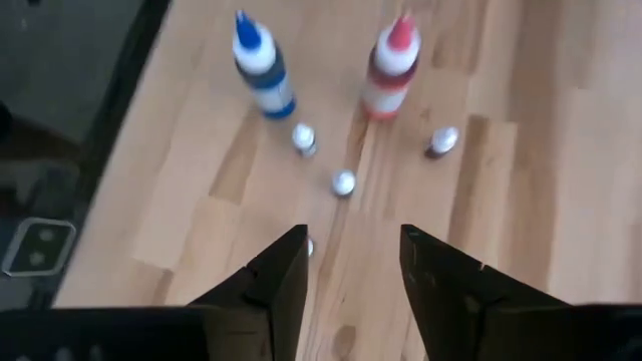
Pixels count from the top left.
Q1. In this picture, how far from the camera is the surface at (129, 62)?
A) 12 inches
B) 7 inches
A1. A

Q2. Report the depth value at the surface at (548, 109).
A) 25 inches
B) 12 inches
C) 5 inches
D) 54 inches
A2. B

Q3. Between the surface at (409, 77) and the surface at (603, 167), which is nearer the lens?
A) the surface at (409, 77)
B) the surface at (603, 167)
A3. A

Q4. Would you say the surface at (448, 29) lies more than 8 inches from where the camera is?
A) No
B) Yes
A4. B

Q5. Determine whether the surface at (340, 57) is located at a distance greater than 20 inches from the camera.
A) No
B) Yes
A5. A

Q6. How far away does the surface at (132, 282) sit from the point where this was shot?
A) 6 inches
B) 21 inches
C) 11 inches
A6. C

